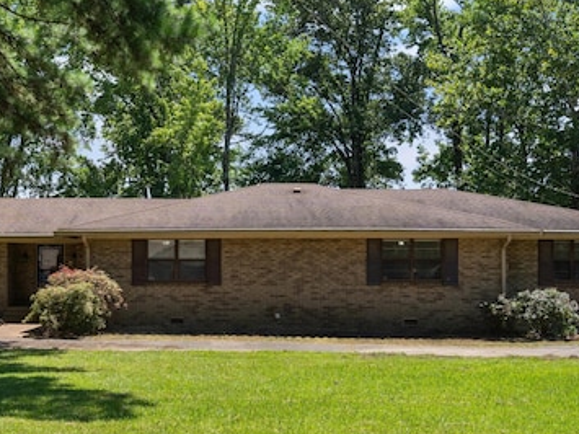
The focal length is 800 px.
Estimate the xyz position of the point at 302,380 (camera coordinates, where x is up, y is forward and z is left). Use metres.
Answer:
(-2.37, 11.48, -0.19)

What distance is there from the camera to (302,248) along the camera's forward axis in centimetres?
2071

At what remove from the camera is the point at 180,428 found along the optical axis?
7928 mm

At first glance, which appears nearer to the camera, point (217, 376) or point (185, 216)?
point (217, 376)

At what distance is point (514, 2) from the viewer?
36.5 metres

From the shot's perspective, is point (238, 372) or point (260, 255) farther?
point (260, 255)

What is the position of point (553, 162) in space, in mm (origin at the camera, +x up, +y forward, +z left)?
(2440, 37466, -11911)

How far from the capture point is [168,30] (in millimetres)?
12086

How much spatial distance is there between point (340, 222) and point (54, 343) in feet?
25.7

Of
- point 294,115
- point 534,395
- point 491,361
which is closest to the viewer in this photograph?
point 534,395

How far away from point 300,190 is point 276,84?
1831cm

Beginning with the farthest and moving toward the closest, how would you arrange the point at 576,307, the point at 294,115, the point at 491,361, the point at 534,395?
the point at 294,115 > the point at 576,307 > the point at 491,361 > the point at 534,395

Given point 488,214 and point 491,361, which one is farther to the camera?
point 488,214

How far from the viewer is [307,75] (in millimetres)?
43864

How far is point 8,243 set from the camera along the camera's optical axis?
23416mm

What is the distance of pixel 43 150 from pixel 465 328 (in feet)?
37.2

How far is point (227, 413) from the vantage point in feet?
28.9

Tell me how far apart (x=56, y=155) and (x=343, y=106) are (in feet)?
96.6

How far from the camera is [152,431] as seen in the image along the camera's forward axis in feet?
25.4

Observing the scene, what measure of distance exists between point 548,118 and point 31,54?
1085 inches

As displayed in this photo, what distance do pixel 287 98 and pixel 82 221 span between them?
20654 mm

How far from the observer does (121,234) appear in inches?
803

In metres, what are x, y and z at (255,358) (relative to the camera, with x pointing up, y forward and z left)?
(-2.55, 14.32, 0.62)
